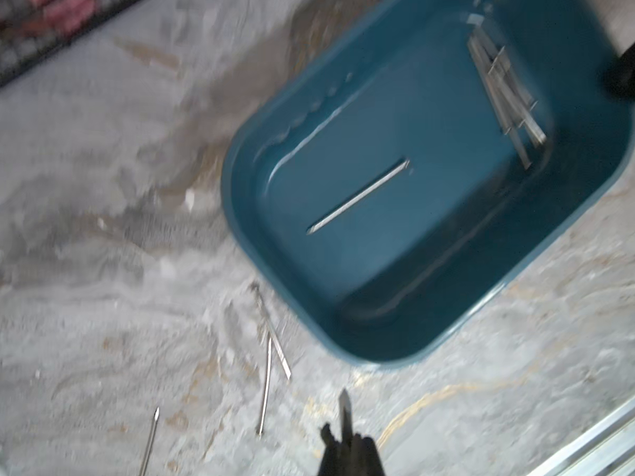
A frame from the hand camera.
the spot at (x=574, y=268) observed depth - 26.9 centimetres
depth gap the spot at (x=211, y=251) vs the spot at (x=407, y=17) - 4.1 centimetres
nearer the camera, the spot at (x=619, y=130) or the spot at (x=558, y=156) - the spot at (x=619, y=130)
the spot at (x=549, y=70) observed depth - 23.7 centimetres
3D dist the spot at (x=211, y=251) to the spot at (x=619, y=130) - 28.1 centimetres
the spot at (x=574, y=268) distance from the spot at (x=175, y=306) - 31.2 centimetres
